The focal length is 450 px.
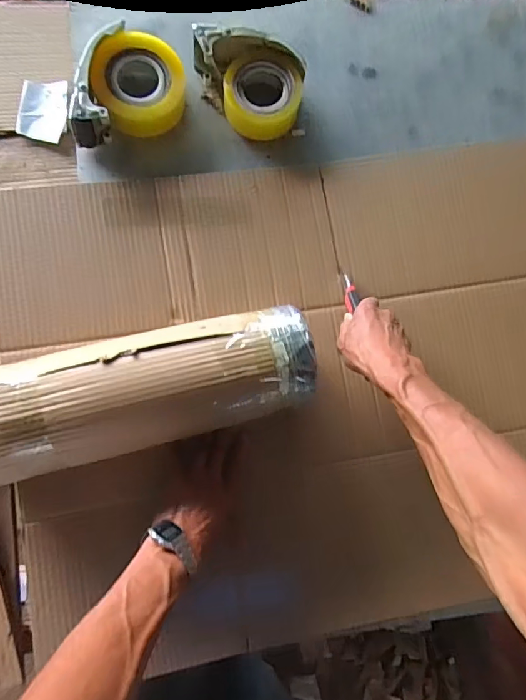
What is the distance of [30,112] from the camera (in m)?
0.613

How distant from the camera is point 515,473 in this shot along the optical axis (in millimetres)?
335

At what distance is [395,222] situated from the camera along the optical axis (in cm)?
66.0

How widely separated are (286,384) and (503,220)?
1.493 ft

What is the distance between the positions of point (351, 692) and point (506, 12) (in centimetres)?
164.8

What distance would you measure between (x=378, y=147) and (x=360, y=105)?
71 mm

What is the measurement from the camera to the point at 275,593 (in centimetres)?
60.8

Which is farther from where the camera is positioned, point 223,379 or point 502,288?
point 502,288

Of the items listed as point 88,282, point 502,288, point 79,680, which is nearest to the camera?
point 79,680

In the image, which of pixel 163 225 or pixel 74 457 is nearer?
pixel 74 457

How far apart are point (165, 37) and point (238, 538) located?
71.4 centimetres

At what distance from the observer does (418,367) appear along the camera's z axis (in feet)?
1.565

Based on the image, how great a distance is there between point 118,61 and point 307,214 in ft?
1.042

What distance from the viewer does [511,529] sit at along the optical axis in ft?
1.042

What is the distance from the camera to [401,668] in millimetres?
1320

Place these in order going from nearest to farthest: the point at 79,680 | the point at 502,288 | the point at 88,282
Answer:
the point at 79,680, the point at 88,282, the point at 502,288

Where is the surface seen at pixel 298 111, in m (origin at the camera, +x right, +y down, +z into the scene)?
(0.051, -0.347, 0.652)

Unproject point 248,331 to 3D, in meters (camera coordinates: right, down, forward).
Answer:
(-0.017, -0.021, 0.511)

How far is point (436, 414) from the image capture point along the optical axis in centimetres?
40.8

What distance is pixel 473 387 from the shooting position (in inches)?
25.89

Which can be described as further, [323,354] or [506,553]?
[323,354]

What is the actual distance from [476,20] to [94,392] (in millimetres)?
786

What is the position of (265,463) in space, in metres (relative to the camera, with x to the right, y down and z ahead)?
(0.004, 0.158, 0.624)
